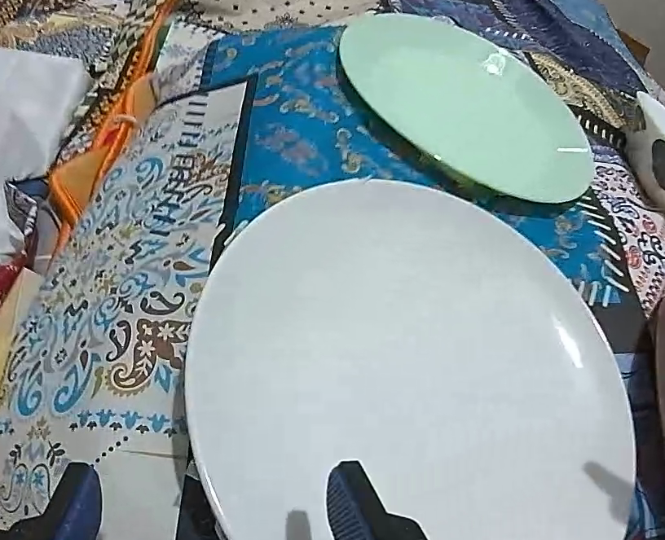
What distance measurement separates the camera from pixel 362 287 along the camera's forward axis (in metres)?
0.18

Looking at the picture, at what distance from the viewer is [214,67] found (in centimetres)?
30.5

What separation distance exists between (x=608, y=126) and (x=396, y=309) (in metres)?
0.29

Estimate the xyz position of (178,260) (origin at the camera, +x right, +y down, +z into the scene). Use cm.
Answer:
(-6.2, -0.5, 19.8)

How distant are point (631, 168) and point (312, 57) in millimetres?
241

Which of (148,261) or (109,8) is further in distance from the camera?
(109,8)

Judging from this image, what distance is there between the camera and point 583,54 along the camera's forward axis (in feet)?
1.72

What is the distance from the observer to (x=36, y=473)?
151mm

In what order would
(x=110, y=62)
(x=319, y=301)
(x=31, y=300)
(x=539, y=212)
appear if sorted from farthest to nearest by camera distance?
(x=110, y=62) > (x=539, y=212) > (x=31, y=300) > (x=319, y=301)

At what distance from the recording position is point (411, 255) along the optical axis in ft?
0.65

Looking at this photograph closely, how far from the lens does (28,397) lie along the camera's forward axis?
0.18 metres

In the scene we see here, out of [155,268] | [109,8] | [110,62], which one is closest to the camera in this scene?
[155,268]

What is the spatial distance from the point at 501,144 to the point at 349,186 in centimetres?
15.1

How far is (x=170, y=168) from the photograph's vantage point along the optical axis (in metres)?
0.25

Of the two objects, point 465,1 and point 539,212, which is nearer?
point 539,212

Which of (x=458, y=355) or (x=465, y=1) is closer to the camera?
(x=458, y=355)

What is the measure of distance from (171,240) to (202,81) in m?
0.14

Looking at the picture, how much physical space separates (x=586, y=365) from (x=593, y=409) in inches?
0.80

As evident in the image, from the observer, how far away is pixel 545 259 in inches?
8.98

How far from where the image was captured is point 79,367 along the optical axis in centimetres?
17.8

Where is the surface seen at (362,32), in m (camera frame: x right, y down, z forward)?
(0.027, -0.159, 0.310)

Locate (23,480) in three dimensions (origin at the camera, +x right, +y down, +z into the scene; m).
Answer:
(-0.116, 0.079, 0.152)

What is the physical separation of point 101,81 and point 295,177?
322 millimetres
